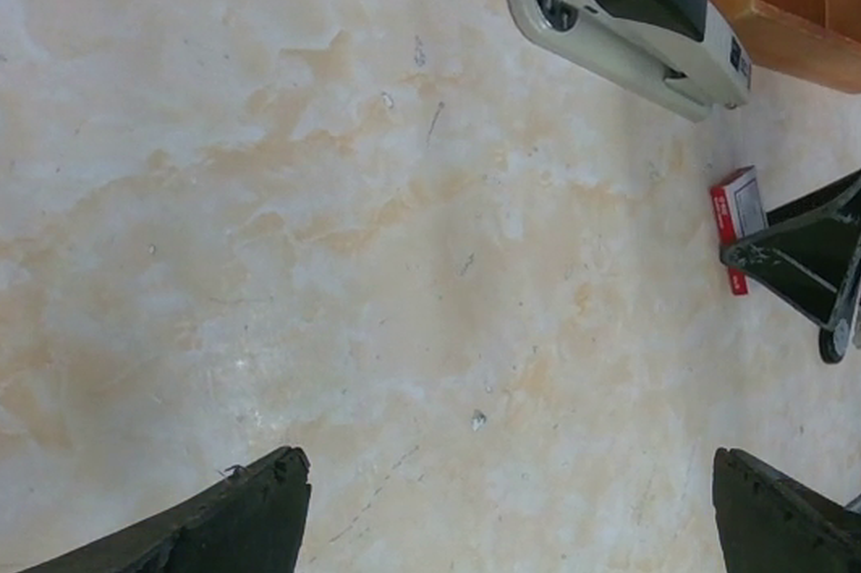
**Question:** How far is the fingertip position from the stapler located at x=646, y=36?
[1] 9.5 inches
[2] 61.5 inches
[3] 33.0 inches
[4] 17.6 inches
**Answer:** [1] 9.5 inches

**Question:** how much distance between gripper fingers and the box located at x=737, y=206
[1] 12.5 inches
[2] 6.3 inches
**Answer:** [1] 12.5 inches

